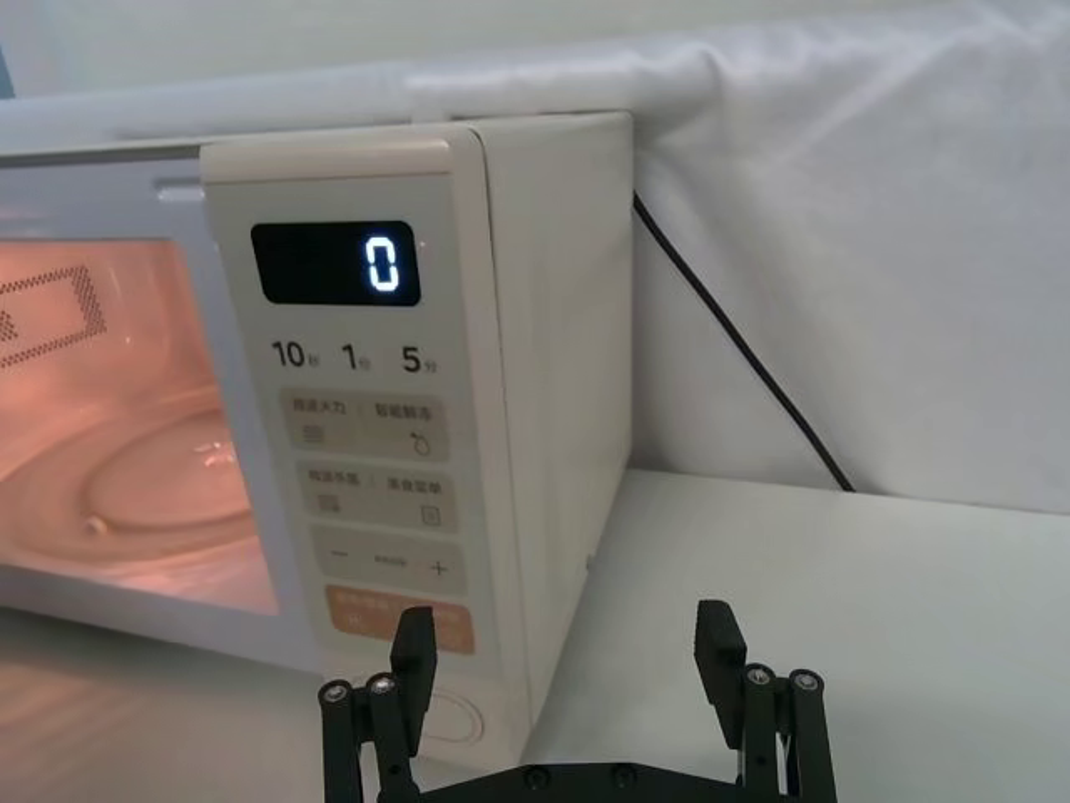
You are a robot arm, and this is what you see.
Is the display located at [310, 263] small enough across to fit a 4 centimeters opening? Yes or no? Yes
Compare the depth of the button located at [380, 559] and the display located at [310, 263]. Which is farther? The button
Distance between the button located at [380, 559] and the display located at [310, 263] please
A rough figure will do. 10 centimeters
